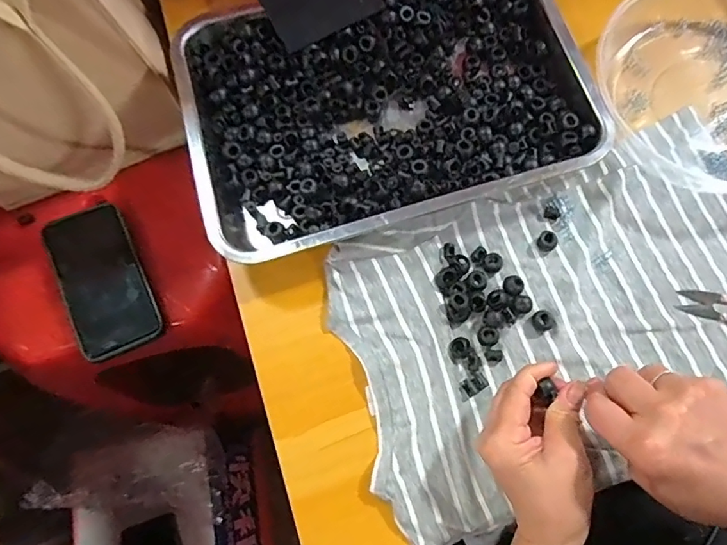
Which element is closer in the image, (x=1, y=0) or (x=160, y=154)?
(x=1, y=0)

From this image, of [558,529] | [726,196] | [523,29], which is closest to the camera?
[558,529]

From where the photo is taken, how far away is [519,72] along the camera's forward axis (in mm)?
456

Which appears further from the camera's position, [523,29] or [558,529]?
[523,29]

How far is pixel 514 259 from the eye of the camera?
0.411 meters

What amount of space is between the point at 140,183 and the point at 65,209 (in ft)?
0.281

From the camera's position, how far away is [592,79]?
0.416 m

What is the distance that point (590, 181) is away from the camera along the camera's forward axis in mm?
423

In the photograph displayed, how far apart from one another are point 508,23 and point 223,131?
0.288 m

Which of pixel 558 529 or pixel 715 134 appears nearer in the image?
pixel 558 529

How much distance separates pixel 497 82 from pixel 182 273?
376 millimetres

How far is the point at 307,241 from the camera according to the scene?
1.321 feet

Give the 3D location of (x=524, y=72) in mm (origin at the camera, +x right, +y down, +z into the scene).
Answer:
(153, -185, 457)

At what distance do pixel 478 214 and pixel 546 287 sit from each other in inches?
3.49

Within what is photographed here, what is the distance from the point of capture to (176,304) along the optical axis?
0.544 metres

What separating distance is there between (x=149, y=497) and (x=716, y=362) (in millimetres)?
743

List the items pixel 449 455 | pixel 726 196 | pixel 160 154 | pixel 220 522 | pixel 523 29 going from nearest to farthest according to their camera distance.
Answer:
1. pixel 449 455
2. pixel 726 196
3. pixel 523 29
4. pixel 160 154
5. pixel 220 522

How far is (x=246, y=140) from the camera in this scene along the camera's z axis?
473 mm

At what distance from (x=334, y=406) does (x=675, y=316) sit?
0.302m

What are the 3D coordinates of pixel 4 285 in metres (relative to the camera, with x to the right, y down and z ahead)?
(-0.363, 0.018, 0.570)

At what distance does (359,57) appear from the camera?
0.487 meters

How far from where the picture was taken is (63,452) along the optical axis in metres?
0.823

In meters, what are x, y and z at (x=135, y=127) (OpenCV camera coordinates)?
(-0.231, -0.147, 0.571)
